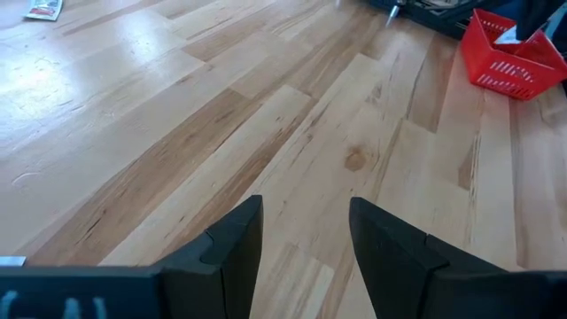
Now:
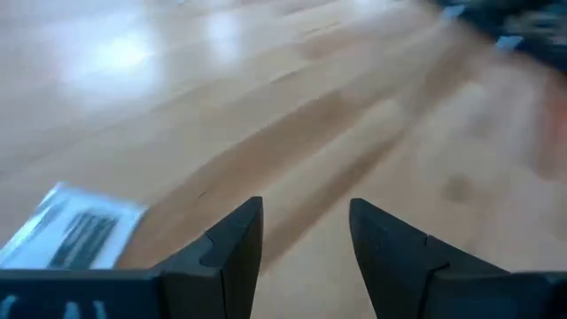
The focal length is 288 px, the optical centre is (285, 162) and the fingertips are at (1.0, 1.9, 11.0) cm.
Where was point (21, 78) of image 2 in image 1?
out of view
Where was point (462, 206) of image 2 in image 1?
[358, 174]
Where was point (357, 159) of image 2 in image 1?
[263, 145]
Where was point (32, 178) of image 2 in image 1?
out of view
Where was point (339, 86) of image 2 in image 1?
[236, 81]
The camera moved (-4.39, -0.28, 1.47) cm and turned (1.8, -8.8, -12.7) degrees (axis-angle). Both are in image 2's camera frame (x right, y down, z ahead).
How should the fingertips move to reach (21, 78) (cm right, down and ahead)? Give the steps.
In image 1: out of view, so can't triangulate
Depth by eye ≈ 23.0 cm
Right of the camera ≈ -21.4 cm
Down from the camera ≈ -6.8 cm
Offset = (right, down, depth) − fingertips = (-21.4, -6.8, 23.0) − (1.0, 1.9, 11.0) = (-22.4, -8.7, 12.0) cm
Between the fingers? no
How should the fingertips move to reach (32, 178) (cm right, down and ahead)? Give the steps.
In image 1: out of view, so can't triangulate
Depth by eye ≈ 18.3 cm
Right of the camera ≈ -16.3 cm
Down from the camera ≈ 1.0 cm
Offset = (right, down, depth) − fingertips = (-16.3, 1.0, 18.3) − (1.0, 1.9, 11.0) = (-17.3, -0.9, 7.3) cm
Between the fingers? no
